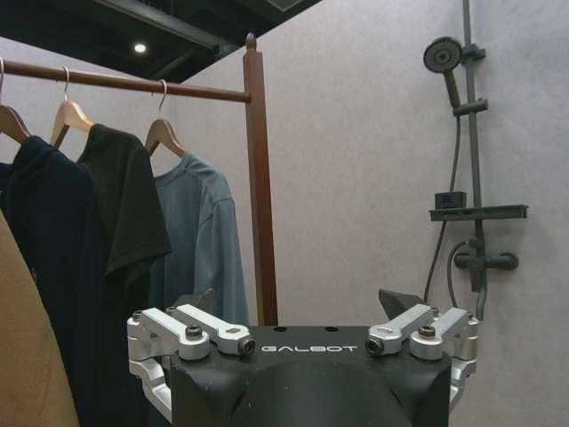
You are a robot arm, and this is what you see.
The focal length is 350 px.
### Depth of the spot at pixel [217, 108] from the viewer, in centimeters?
226.8

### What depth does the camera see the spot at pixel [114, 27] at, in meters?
4.723

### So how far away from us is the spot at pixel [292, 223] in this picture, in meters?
1.814

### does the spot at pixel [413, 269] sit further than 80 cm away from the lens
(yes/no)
yes

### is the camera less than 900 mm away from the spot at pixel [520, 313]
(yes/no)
no

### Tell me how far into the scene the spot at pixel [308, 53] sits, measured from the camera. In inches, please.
68.5

